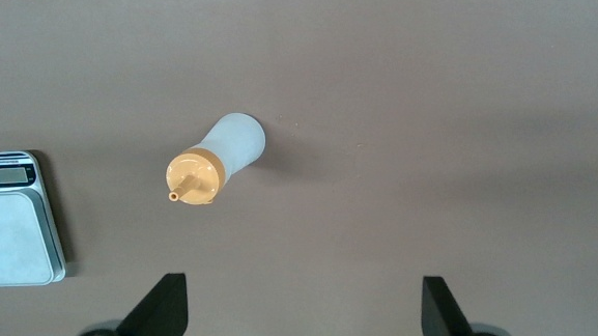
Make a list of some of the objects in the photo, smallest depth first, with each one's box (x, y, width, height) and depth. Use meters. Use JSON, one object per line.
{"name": "squeeze bottle", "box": [166, 113, 99, 91], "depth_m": 0.383}
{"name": "digital kitchen scale", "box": [0, 151, 65, 135], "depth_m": 0.567}

